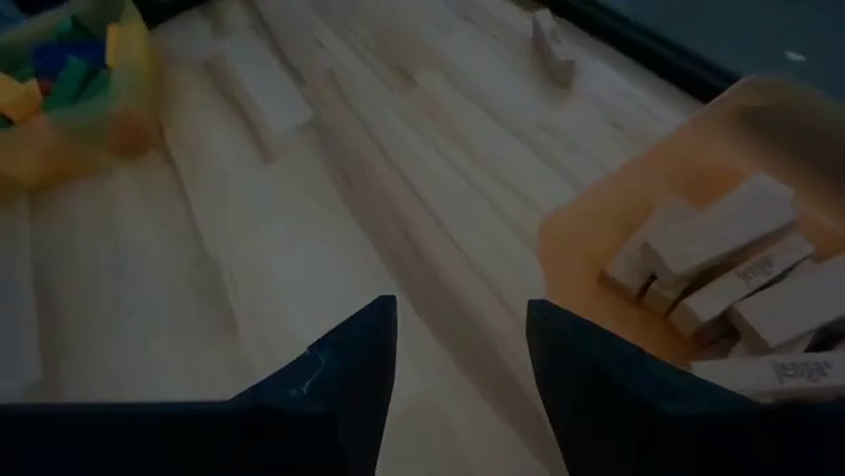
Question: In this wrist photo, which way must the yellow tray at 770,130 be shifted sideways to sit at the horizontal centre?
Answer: left

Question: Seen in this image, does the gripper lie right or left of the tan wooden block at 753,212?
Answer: left

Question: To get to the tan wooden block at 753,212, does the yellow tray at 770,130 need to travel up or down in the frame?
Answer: down

